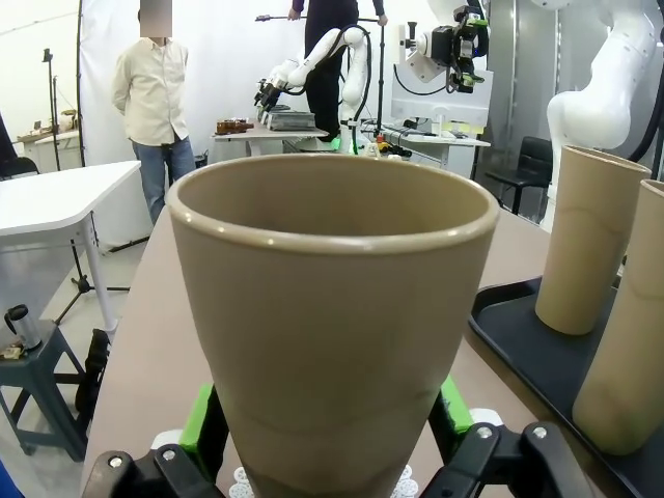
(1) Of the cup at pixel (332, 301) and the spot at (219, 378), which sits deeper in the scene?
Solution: The spot at (219, 378)
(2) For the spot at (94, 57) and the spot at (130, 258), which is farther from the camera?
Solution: The spot at (130, 258)
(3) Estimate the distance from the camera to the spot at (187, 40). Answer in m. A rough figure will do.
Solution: About 2.2 meters
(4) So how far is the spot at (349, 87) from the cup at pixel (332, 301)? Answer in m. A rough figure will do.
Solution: About 2.0 meters
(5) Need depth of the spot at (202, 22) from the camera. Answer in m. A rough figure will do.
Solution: About 2.2 meters
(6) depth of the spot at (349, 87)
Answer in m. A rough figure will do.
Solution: About 1.9 meters
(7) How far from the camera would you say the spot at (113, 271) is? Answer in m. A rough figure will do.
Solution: About 2.2 meters
